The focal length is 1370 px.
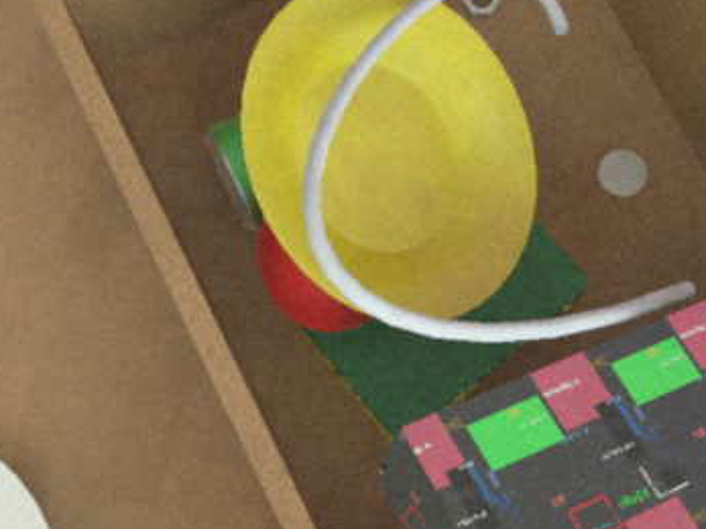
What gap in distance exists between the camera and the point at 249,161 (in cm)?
51.0

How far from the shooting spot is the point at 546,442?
0.490 meters

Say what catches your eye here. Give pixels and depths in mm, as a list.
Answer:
- coin (621, 173): 654 mm

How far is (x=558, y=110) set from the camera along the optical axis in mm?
663

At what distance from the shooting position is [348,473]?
628 mm

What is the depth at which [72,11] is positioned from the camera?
0.598 m

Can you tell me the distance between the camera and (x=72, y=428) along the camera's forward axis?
637mm

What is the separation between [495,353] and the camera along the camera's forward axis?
60.4cm

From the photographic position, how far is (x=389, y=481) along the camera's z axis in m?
0.501
